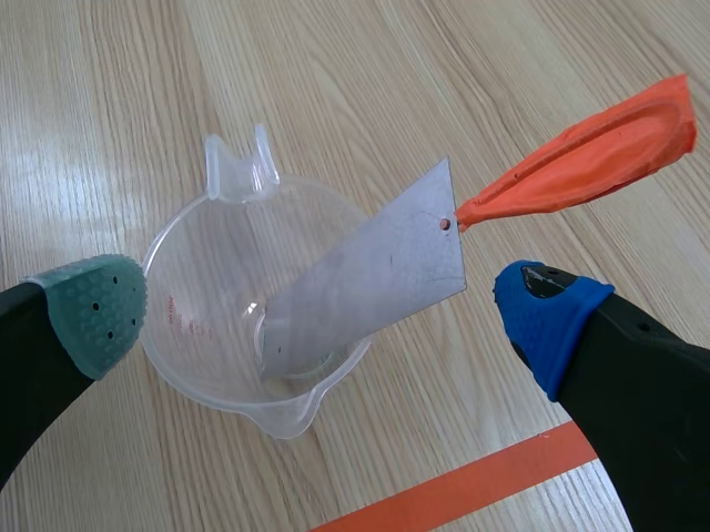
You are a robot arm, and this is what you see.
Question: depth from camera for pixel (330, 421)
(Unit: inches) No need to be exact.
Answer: 9

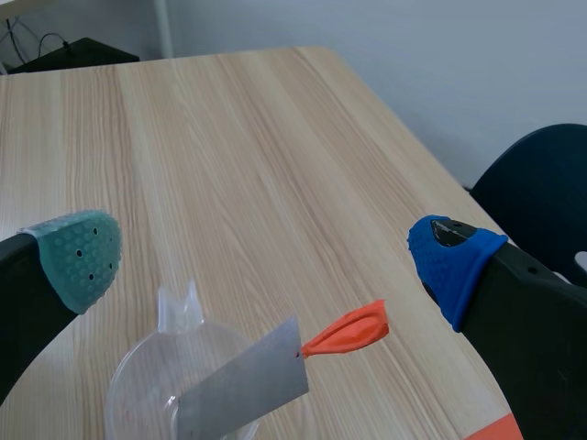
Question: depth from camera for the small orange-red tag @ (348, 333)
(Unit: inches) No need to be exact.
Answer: 7

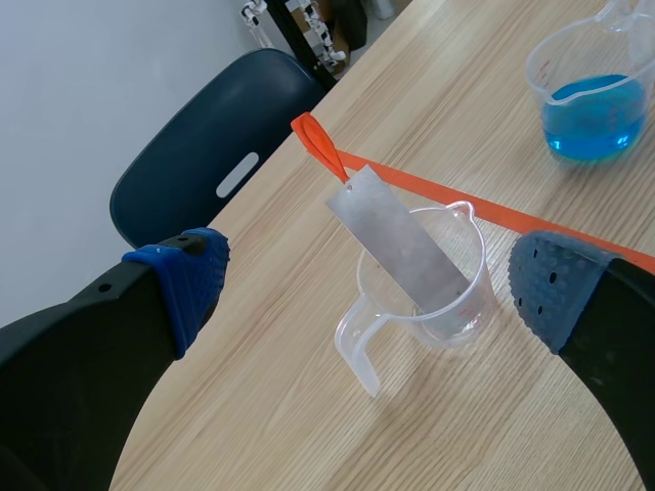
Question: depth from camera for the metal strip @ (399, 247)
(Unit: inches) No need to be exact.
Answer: 12

